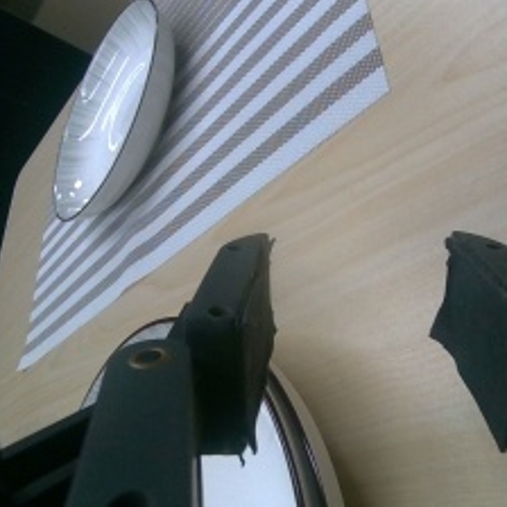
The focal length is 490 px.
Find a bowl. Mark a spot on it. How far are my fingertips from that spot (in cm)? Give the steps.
Where the fingertips would meet: at (352, 264), depth ≈ 11.2 cm
Bowl: at (123, 93), depth ≈ 41.9 cm
Forward = object depth - fingertip depth = 41.9 - 11.2 = 30.7 cm
Right of the fingertips ≈ -17.2 cm
Down from the fingertips ≈ -12.7 cm
Total distance = sqrt(forward^2 + right^2 + down^2) = sqrt(30.7^2 + (-17.2)^2 + (-12.7)^2) = 37.4 cm
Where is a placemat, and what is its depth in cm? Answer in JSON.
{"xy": [279, 69], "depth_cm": 26.4}
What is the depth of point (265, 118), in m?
0.262
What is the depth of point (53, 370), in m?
0.409
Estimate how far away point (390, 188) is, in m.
0.186
